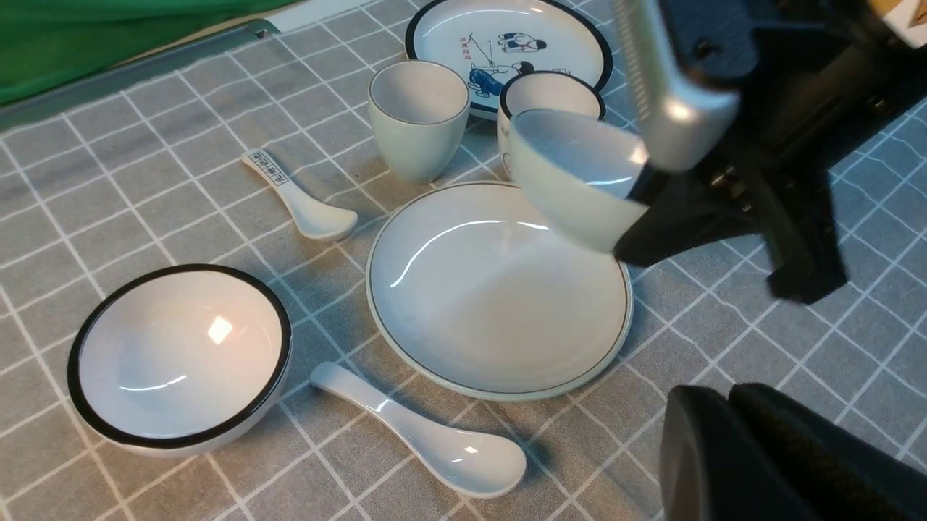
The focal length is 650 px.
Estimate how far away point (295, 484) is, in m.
0.370
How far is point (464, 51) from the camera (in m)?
0.615
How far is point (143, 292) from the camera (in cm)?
37.7
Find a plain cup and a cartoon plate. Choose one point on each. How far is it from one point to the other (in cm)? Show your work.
Plain cup: at (420, 92), depth: about 49.7 cm
Cartoon plate: at (497, 38), depth: about 63.2 cm
Difference across the image: about 11.0 cm
Depth difference = 63.2 - 49.7 = 13.5 cm
Total distance = sqrt(difference across the image^2 + depth difference^2) = sqrt(11.0^2 + 13.5^2) = 17.4 cm
